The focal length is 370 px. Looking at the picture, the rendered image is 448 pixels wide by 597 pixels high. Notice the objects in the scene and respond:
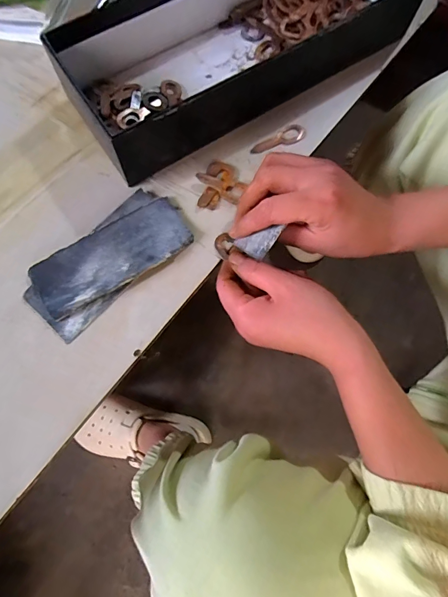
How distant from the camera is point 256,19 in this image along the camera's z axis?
39.2 cm

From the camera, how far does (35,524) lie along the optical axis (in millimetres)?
650

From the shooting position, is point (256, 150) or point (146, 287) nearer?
point (146, 287)

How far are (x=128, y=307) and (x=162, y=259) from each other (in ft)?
0.16

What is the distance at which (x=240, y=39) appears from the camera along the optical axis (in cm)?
39.0

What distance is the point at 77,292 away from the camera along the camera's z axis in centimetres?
30.8

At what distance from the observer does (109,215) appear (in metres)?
0.33

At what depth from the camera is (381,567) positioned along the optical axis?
0.23 m

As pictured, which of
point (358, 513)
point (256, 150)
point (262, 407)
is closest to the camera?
point (358, 513)

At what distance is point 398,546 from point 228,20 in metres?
0.48

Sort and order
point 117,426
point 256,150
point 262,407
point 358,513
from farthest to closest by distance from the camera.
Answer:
1. point 262,407
2. point 117,426
3. point 256,150
4. point 358,513

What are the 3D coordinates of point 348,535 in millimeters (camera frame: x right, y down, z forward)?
(86, 164, 259)

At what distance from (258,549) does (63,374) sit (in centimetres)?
18.9

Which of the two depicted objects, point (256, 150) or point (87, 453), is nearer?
point (256, 150)

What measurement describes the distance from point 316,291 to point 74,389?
205 mm

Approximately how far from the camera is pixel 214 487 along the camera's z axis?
0.878ft

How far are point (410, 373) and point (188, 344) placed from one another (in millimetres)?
461

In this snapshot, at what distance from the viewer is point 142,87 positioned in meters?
0.37

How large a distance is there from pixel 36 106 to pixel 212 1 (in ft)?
0.67

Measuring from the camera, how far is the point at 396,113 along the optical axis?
1.471ft

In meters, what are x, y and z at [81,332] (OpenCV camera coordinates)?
(-0.117, 0.028, 0.307)

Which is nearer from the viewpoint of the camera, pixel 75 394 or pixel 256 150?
pixel 75 394

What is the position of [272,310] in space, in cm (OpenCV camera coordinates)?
(3.8, 0.9, 28.7)
